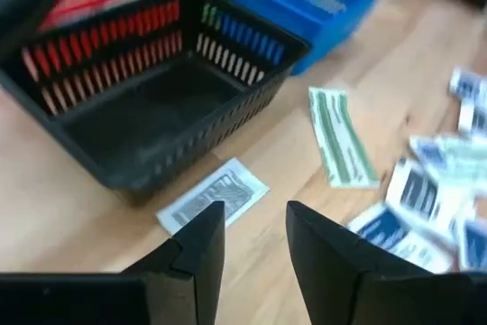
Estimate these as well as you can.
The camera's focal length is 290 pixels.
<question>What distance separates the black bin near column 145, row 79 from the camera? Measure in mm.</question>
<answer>About 221 millimeters from the camera.</answer>
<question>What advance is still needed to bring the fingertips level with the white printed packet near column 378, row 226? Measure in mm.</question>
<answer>About 57 millimeters.</answer>
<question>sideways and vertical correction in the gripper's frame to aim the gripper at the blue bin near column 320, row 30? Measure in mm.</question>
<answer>Aligning the claw with the blue bin near column 320, row 30 in gripper coordinates takes 52 millimeters to the right and 75 millimeters up.</answer>
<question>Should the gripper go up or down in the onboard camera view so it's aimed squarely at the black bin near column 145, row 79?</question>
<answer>Go up to aim at the black bin near column 145, row 79.</answer>
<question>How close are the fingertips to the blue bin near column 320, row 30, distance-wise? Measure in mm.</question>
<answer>About 157 millimeters straight-line.</answer>
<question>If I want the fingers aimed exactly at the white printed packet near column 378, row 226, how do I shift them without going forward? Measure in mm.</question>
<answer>Move 79 millimeters to the right and 39 millimeters down.</answer>
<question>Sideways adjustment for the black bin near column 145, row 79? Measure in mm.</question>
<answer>75 millimeters to the left or so.</answer>
